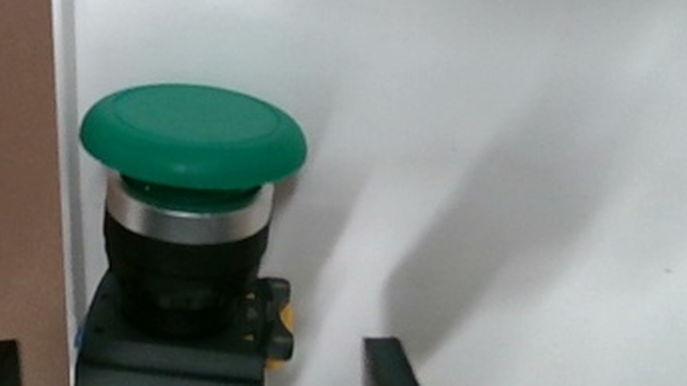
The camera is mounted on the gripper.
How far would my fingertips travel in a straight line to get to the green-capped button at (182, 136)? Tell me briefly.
The distance from the fingertips to the green-capped button at (182, 136) is 6.5 centimeters.
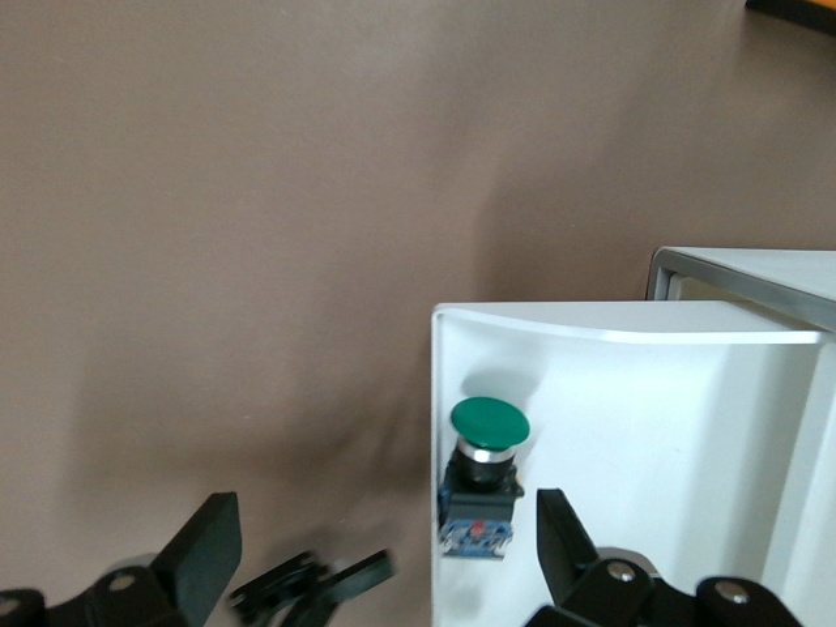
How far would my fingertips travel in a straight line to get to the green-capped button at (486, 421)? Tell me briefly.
The distance from the fingertips to the green-capped button at (486, 421) is 8.5 centimeters.
